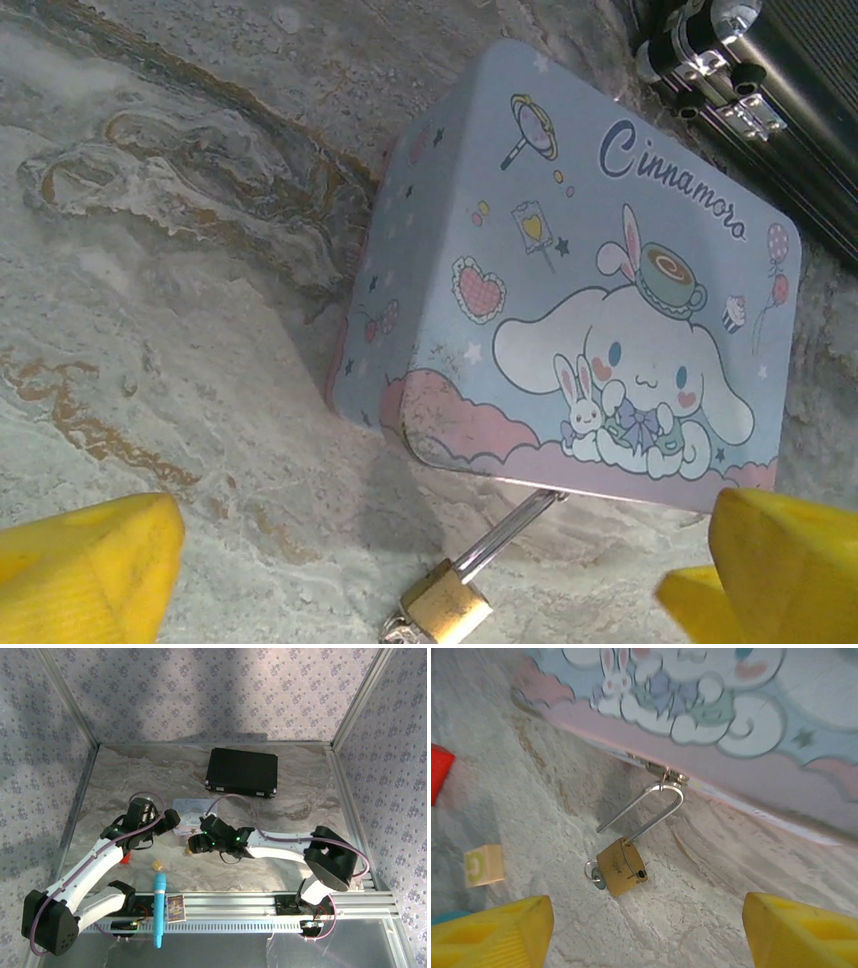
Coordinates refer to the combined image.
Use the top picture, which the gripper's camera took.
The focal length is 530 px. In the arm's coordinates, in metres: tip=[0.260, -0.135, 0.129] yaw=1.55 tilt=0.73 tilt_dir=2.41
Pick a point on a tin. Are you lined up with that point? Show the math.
Tin: pixel (576, 269)
Going straight down, the gripper lands at: (285, 442)
Error right in the picture ≈ 0.072 m
Error up in the picture ≈ 0.058 m
Picture right, in the arm's axes = (cos(yaw), sin(yaw)) = (cos(1.55), sin(1.55)) = (0.021, 1.000)
Picture up, in the arm's axes = (-sin(yaw), cos(yaw)) = (-1.000, 0.021)
Move = error right * picture right + error up * picture up = 0.072 * (0.021, 1.000) + 0.058 * (-1.000, 0.021) = (-0.056, 0.073) m
Goal = tip + move = (0.260, -0.135) + (-0.056, 0.073) = (0.204, -0.062) m
Distance to move = sqrt((-0.056)^2 + 0.073^2) = 0.092 m
Lined up (within 0.02 m)? 0.092 >= 0.02, so no
